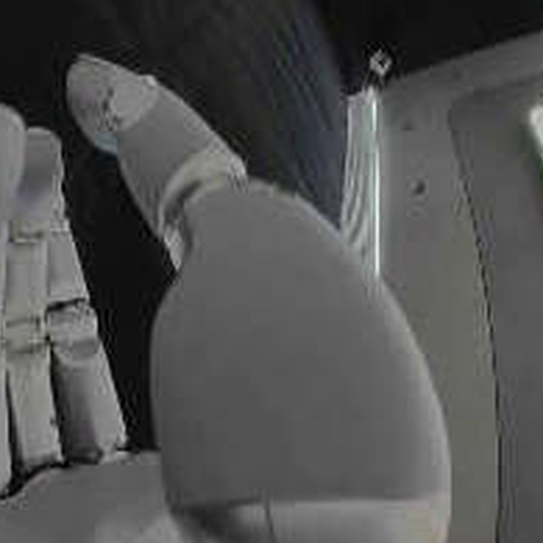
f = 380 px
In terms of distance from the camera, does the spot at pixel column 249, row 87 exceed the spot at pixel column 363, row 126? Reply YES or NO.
NO.
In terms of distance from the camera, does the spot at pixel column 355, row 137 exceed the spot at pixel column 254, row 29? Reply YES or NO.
YES.
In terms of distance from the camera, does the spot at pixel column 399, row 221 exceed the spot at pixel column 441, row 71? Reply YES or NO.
NO.
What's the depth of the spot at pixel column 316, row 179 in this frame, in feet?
7.1 feet.
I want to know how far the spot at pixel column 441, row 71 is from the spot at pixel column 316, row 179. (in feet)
6.1 feet.
